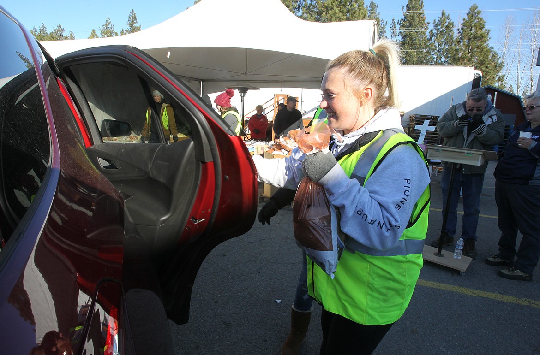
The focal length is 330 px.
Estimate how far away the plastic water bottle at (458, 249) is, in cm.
341.8
